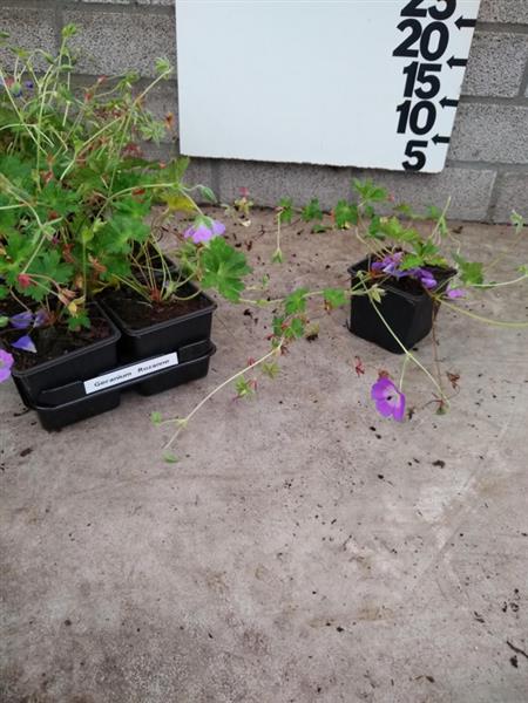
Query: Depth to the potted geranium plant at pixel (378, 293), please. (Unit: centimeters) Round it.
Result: 90
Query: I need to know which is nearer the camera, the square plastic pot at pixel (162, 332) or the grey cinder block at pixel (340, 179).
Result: square plastic pot
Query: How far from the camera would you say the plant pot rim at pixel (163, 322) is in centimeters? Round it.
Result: 89
